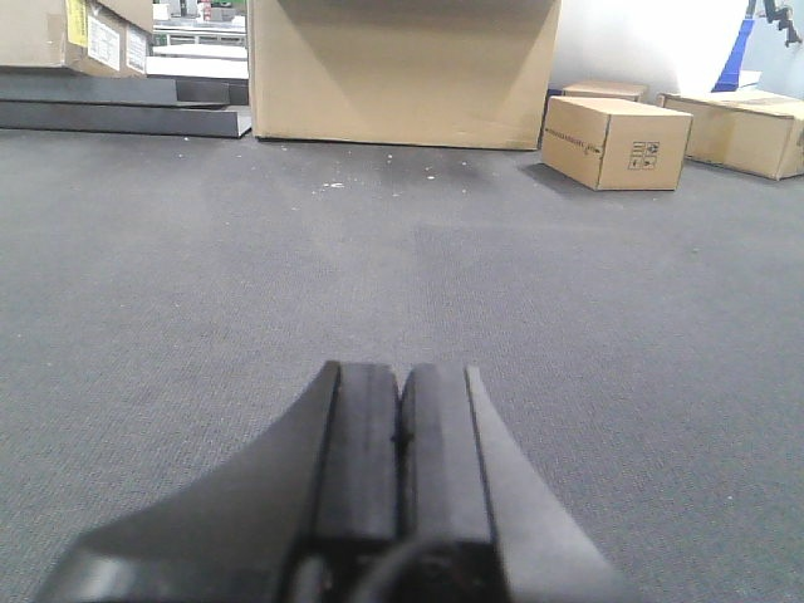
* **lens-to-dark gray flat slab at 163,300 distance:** 44.2 cm
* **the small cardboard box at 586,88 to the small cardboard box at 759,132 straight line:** 25.5 cm
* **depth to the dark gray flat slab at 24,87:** 88.9 cm
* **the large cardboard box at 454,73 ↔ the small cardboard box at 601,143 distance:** 26.5 cm
